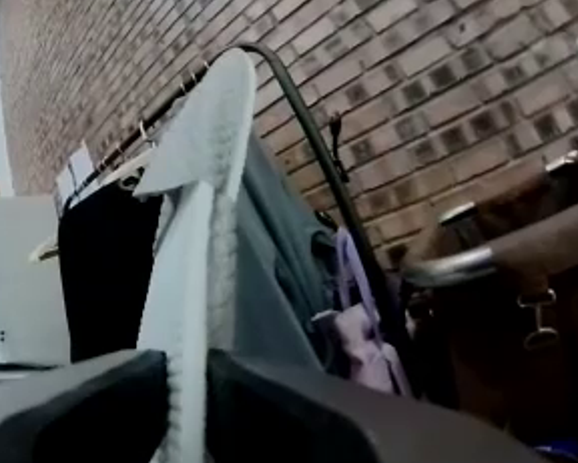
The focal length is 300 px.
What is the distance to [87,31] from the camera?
1.078m

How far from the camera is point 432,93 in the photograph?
2.008 ft

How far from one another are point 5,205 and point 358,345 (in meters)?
1.798

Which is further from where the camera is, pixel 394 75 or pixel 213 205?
pixel 394 75

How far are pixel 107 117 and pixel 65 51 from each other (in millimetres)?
682

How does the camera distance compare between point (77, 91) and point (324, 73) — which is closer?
point (324, 73)

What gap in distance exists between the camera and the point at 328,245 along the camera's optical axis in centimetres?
72.5

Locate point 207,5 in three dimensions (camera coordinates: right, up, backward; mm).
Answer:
(-211, 714, -785)

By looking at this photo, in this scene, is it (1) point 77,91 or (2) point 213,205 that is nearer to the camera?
(2) point 213,205

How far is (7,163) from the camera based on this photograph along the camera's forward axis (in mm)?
1785

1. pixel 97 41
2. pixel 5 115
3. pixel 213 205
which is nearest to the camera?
pixel 213 205

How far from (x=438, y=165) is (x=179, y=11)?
36.08 inches

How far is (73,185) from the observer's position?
1.293 m

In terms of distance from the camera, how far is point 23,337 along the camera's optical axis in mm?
1153

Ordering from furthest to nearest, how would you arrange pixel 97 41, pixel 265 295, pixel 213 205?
pixel 97 41
pixel 265 295
pixel 213 205

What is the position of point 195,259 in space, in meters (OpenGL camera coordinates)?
(-0.035, -0.011, -0.114)

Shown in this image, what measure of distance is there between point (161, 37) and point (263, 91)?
0.501m

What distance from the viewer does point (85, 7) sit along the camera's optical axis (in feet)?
3.487

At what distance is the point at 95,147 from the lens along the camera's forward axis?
115.4 centimetres

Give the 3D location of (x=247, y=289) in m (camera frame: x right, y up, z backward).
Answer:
(-0.042, -0.063, -0.326)

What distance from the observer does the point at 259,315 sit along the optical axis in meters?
0.325

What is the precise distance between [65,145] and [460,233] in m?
1.735

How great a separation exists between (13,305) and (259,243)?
1.649 m
